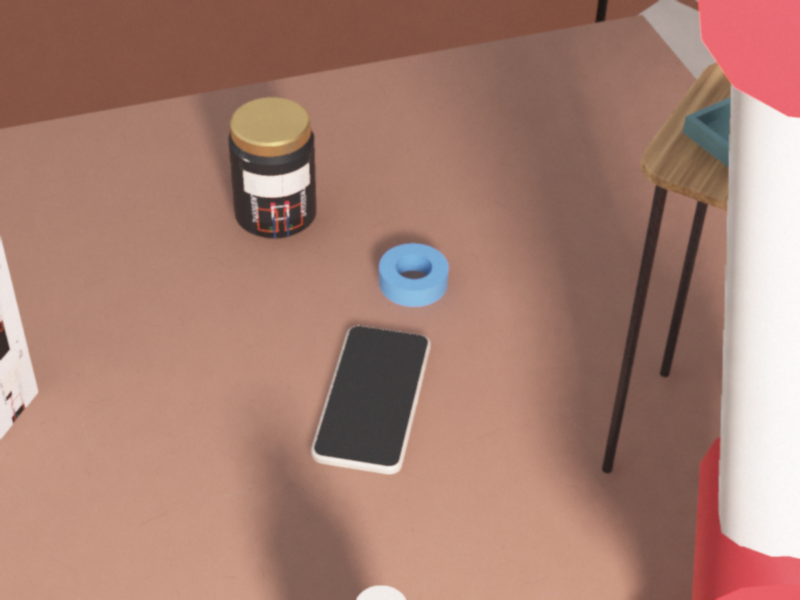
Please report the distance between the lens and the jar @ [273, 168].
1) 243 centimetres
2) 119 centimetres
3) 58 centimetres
2)
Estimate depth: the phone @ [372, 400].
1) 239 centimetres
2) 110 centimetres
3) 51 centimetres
2)
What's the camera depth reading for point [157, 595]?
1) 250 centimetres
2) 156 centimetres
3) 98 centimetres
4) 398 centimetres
3)
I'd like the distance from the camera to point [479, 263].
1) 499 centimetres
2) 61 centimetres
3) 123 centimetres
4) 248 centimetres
3)
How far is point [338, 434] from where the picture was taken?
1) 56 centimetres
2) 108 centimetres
2)
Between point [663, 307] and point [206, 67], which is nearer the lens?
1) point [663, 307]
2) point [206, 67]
1)
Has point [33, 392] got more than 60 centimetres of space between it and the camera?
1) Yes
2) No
1)
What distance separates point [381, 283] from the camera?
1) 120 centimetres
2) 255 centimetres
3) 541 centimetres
1)
